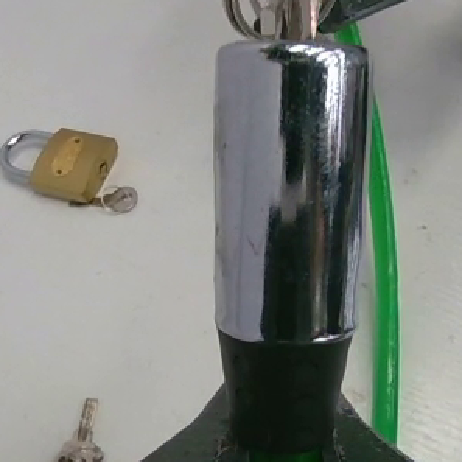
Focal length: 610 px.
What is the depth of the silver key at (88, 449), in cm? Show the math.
Physical span: about 2.1 cm
Edge pixels: (69, 439), (103, 458)
Span in the image = sqrt((103 - 69)^2 + (458 - 439)^2) = 39 px
Distance from the camera = focal length * physical span / span in the image = 610 * 2.1 / 39 = 32.8 cm
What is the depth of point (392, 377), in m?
0.321
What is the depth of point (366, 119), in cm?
8.3
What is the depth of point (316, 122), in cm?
7.6
